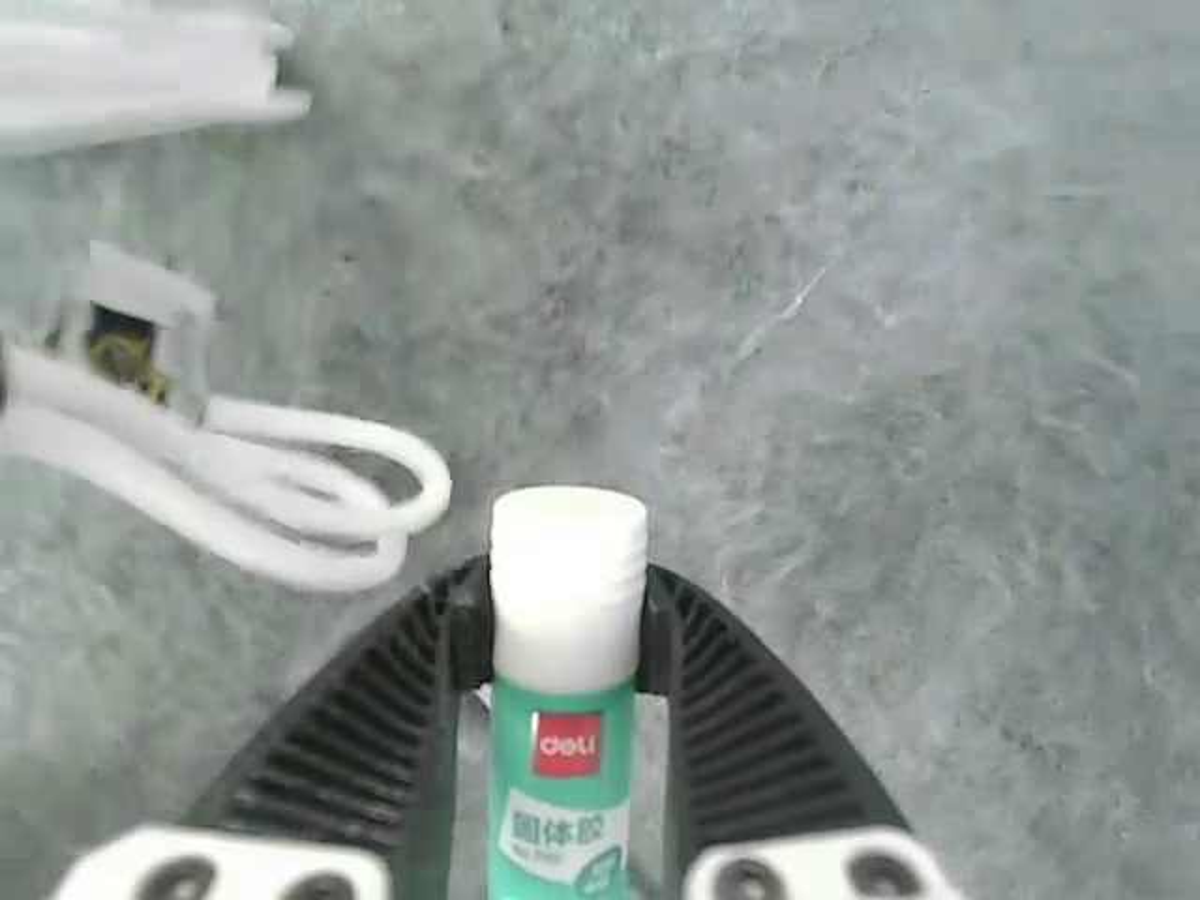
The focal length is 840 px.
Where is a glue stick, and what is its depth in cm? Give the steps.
Position in the image: (567, 544)
Edge pixels: (493, 692), (633, 693)
Size in the image = √((633 - 493)² + (693 - 692)²) = 140 px
True size ≈ 2.0 cm
Distance from the camera = focal length · true size / size in the image = 840 · 2.0 / 140 = 12.0 cm
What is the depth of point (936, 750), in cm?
24.0
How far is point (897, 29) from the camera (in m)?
0.243
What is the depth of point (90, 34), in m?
0.240
